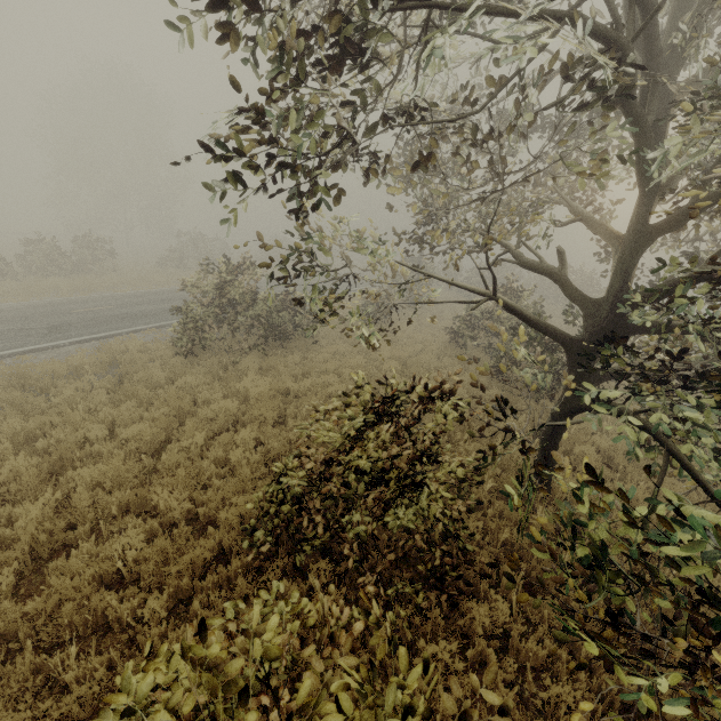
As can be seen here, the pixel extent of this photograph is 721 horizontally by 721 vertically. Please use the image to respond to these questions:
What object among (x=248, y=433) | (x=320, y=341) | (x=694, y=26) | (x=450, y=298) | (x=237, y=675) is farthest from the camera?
(x=450, y=298)

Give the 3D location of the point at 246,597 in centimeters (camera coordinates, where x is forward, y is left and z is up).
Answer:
(279, 87, -181)

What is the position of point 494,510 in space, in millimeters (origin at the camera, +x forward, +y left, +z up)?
(6646, -2433, -2728)

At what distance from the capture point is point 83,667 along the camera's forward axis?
4.01 metres

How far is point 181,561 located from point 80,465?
3537 mm

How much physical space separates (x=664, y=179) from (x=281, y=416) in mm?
8672

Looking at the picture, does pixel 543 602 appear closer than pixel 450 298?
Yes

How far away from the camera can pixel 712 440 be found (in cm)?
409

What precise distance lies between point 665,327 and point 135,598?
771cm

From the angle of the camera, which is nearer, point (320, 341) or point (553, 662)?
point (553, 662)

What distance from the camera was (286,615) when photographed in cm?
259

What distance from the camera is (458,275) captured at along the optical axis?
111 ft

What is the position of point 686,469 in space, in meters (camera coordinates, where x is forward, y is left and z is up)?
(3.85, -3.43, -1.15)

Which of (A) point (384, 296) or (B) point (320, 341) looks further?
(A) point (384, 296)

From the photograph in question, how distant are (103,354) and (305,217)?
404 inches

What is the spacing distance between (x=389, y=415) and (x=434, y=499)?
1067mm

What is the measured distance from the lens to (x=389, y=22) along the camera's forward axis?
9.88ft

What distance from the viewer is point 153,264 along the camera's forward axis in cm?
3355

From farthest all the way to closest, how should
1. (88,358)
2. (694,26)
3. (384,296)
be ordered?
1. (384,296)
2. (88,358)
3. (694,26)

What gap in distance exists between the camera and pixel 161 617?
14.5 ft

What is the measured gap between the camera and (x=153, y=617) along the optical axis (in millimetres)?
4480

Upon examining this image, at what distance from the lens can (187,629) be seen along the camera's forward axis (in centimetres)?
185

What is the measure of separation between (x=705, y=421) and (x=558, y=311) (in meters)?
25.1
